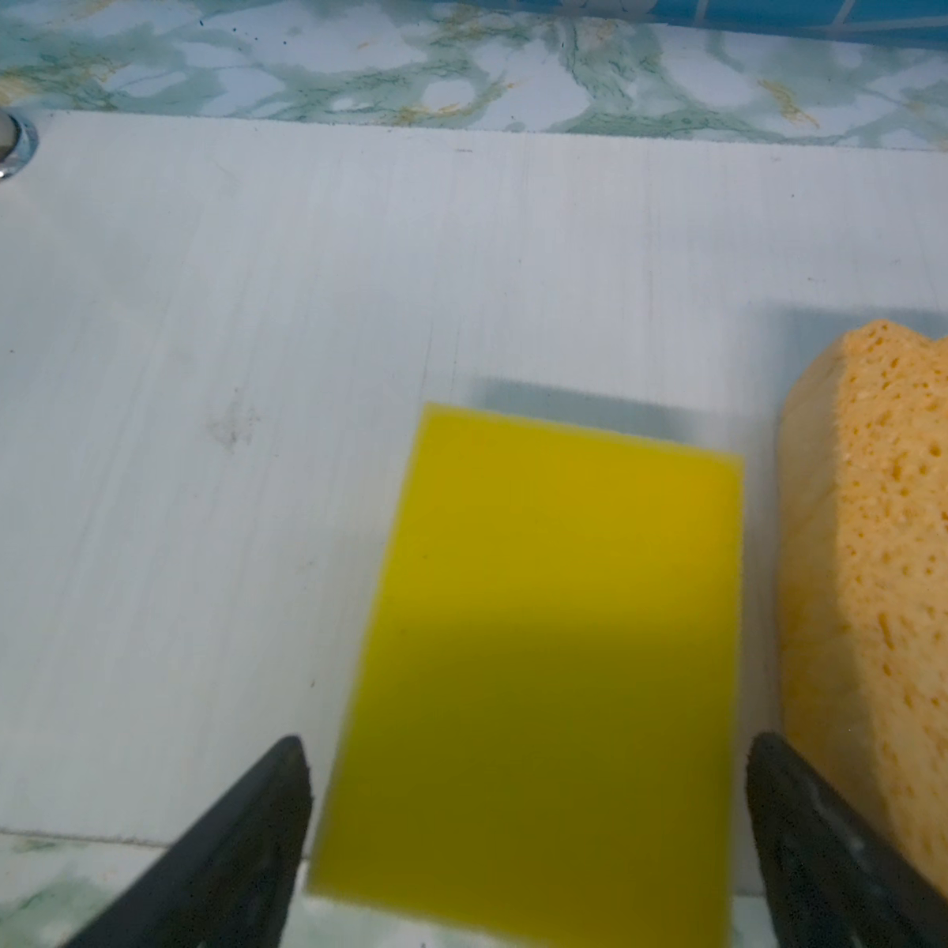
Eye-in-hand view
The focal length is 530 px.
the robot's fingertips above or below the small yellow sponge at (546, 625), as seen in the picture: below
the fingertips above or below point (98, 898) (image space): above
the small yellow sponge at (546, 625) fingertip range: 22 mm
